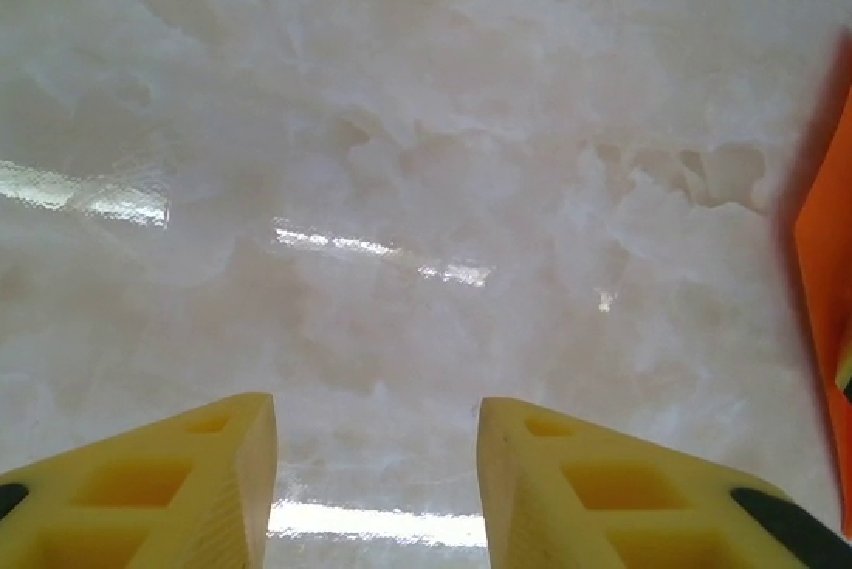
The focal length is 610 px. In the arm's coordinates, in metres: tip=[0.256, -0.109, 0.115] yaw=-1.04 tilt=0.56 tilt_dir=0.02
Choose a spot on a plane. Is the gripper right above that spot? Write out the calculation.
Plane: at (837, 290)
Spot straight below the gripper: (281, 317)
Error right in the picture ~ 0.221 m
Error up in the picture ~ 0.004 m
Picture right, in the arm's axes = (cos(yaw), sin(yaw)) = (cos(-1.04), sin(-1.04)) = (0.506, -0.862)
Picture up, in the arm's axes = (-sin(yaw), cos(yaw)) = (0.862, 0.506)
Move = error right * picture right + error up * picture up = 0.221 * (0.506, -0.862) + 0.004 * (0.862, 0.506) = (0.115, -0.188) m
Goal = tip + move = (0.256, -0.109) + (0.115, -0.188) = (0.371, -0.297) m
Length of the move = sqrt(0.115**2 + (-0.188)**2) = 0.220 m
Lined up (within 0.02 m)? 0.220 >= 0.02, so no
